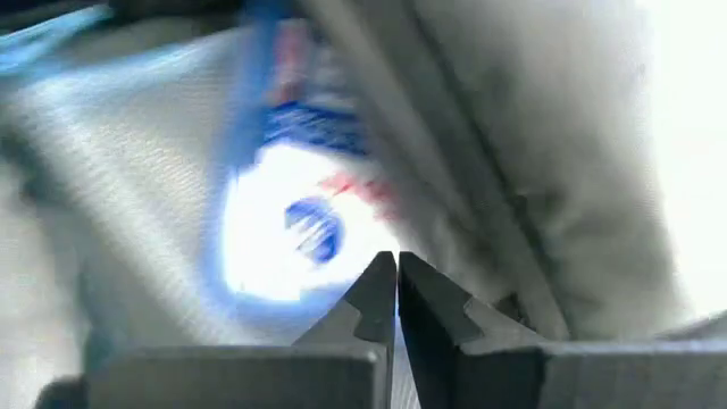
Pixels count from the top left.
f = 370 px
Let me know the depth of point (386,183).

21.2 cm

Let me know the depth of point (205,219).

18.6 cm

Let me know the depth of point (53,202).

16.4 cm

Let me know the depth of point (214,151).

19.6 cm

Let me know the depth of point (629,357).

3.4 cm

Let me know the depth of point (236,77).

20.9 cm

